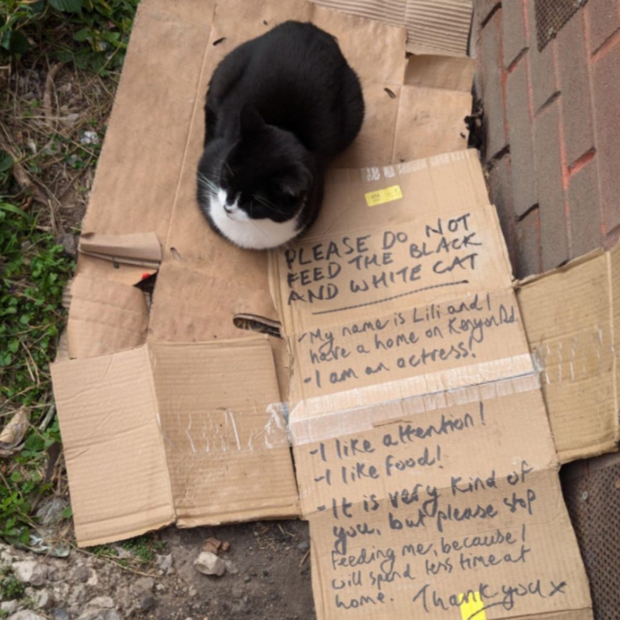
Can the hand, opened 0.065 feet, get around the clear packing tape strip at [406, 405]? No.
Find the distance between the clear packing tape strip at [406, 405] and the torn cardboard flap at [173, 439]. Answer in feet. Tell me briefly. Close to 1 foot.
Is the black and white cat at [276, 132] more than 1 foot in width? No.
